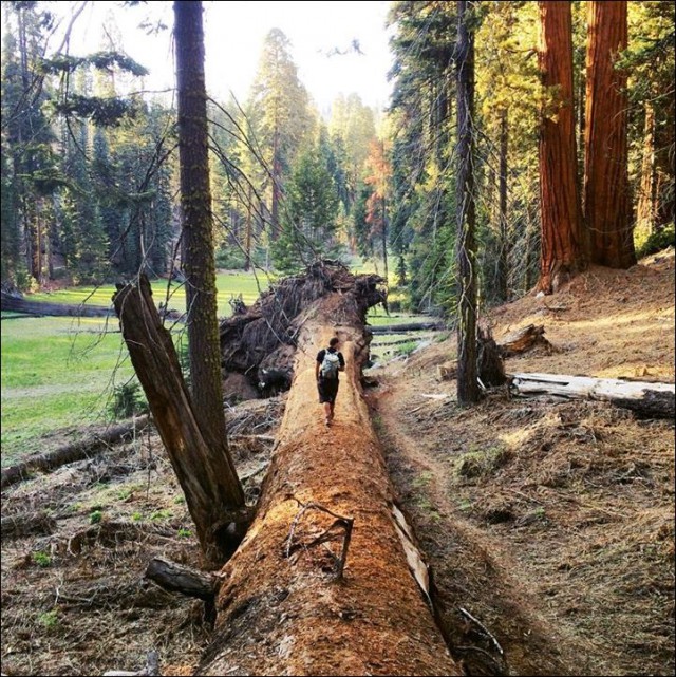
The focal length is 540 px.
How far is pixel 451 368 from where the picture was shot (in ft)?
41.0

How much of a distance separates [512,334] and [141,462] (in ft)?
27.7

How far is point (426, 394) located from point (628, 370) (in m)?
4.51

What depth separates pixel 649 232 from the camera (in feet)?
51.2

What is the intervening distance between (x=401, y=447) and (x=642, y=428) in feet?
11.8

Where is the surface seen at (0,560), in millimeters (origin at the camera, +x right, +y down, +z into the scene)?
(-3932, 2584, 6250)

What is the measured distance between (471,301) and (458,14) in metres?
4.51

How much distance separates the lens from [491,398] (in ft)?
31.3

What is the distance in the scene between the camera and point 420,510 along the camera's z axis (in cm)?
645

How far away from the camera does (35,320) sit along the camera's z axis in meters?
22.0

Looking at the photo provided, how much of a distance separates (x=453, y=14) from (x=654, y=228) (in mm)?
9674

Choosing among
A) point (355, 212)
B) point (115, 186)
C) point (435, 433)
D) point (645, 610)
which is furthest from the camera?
point (355, 212)

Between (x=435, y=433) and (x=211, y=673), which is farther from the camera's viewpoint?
(x=435, y=433)

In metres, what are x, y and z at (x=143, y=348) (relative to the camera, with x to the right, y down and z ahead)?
(-1.79, 0.09, 4.92)

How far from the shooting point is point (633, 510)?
5.39m

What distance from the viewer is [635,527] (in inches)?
200

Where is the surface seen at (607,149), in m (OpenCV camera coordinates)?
(6.83, -4.79, 13.58)

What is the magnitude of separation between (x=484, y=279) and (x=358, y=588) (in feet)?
50.6

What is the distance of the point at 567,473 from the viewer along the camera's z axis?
634 centimetres

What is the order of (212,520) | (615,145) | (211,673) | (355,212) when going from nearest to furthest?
(211,673)
(212,520)
(615,145)
(355,212)

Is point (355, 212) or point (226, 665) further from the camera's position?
point (355, 212)

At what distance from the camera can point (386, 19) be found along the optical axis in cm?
1086

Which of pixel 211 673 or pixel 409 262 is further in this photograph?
pixel 409 262
